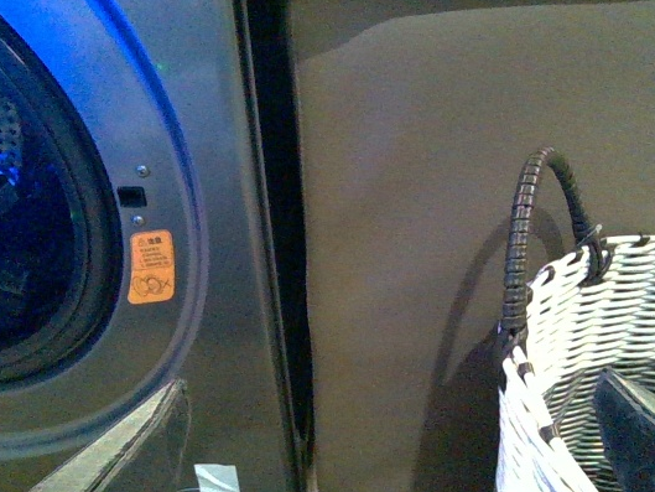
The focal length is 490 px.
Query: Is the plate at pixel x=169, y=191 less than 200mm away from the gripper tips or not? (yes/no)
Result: I can't see the plate here.
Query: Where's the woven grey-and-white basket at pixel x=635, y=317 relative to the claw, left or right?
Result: The answer is right.
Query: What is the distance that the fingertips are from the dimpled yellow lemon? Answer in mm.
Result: I don't see a dimpled yellow lemon.
